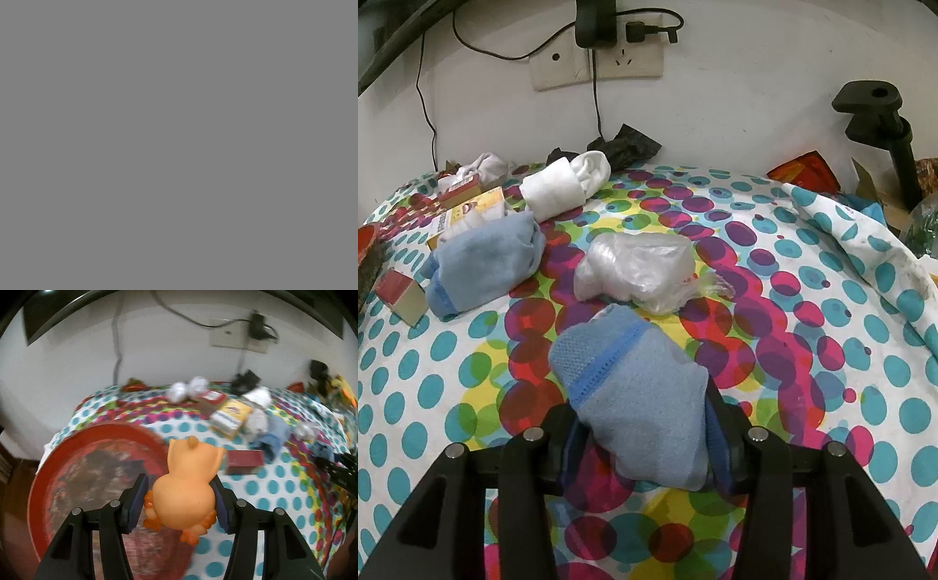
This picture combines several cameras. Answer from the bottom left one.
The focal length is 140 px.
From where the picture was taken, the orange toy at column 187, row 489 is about 0.089 metres away.
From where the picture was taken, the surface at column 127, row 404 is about 0.334 metres away.
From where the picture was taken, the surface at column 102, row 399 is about 0.330 metres away.
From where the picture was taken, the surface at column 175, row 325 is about 0.251 metres away.
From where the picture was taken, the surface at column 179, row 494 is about 0.086 metres away.
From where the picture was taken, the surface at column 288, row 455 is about 0.205 metres away.
